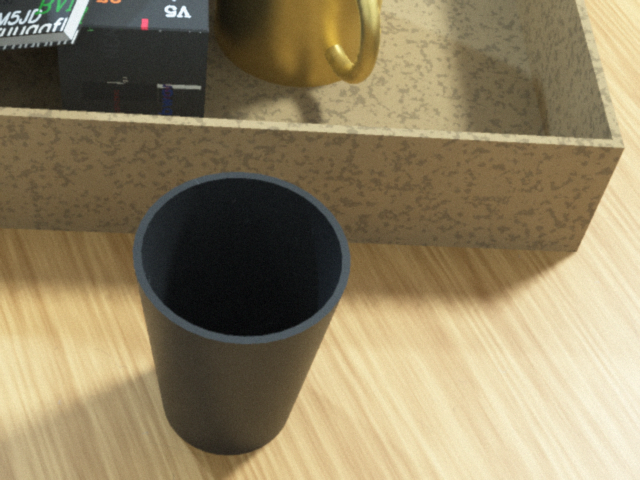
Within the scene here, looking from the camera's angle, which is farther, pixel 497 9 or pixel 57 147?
pixel 497 9

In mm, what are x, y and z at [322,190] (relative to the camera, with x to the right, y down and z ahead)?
(1, -23, 534)

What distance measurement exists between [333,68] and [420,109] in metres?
0.05

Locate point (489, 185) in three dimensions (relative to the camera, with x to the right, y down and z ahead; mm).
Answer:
(77, -25, 536)

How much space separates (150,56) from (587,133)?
0.21 metres

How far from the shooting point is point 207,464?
0.48 metres

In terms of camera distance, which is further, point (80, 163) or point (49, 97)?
point (49, 97)

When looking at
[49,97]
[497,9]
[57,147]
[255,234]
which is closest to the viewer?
[255,234]

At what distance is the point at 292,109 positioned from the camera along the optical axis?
612 millimetres

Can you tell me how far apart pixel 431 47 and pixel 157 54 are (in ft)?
0.60

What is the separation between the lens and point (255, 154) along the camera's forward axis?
51.3 centimetres

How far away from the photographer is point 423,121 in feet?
2.03

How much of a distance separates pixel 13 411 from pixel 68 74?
0.16 metres

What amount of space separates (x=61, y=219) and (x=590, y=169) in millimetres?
243

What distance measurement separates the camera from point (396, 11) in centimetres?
67.2

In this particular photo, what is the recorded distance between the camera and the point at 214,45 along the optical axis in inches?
25.04

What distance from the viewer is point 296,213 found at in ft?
1.48

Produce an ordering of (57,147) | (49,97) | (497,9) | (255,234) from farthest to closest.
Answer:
1. (497,9)
2. (49,97)
3. (57,147)
4. (255,234)

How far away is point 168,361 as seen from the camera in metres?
0.43

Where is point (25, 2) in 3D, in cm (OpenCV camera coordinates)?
(-13.0, -10.5, 51.8)

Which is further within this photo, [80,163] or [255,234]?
[80,163]

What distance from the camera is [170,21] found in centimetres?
52.6

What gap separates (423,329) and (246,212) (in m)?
0.12
